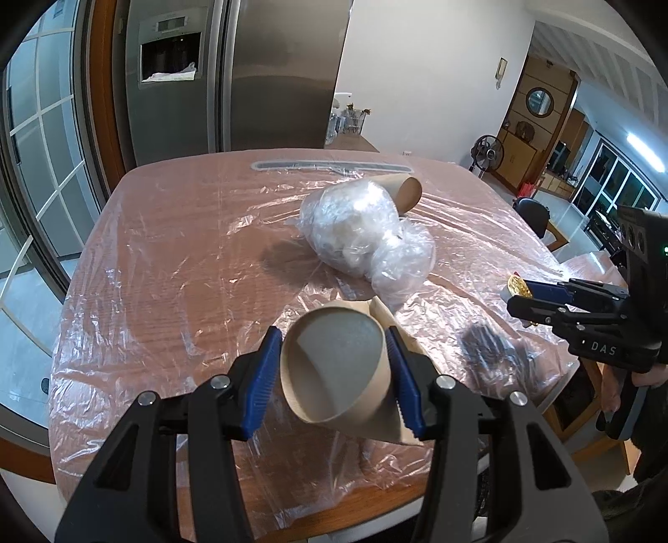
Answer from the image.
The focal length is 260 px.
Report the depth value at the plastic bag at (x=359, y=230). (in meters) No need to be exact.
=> Its depth is about 0.19 meters.
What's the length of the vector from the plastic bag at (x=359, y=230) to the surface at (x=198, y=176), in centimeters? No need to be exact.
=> Roughly 25 centimeters in a straight line.
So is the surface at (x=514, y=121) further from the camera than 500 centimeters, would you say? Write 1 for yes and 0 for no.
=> 0
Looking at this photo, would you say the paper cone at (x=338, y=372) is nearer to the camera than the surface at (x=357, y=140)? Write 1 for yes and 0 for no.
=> 1
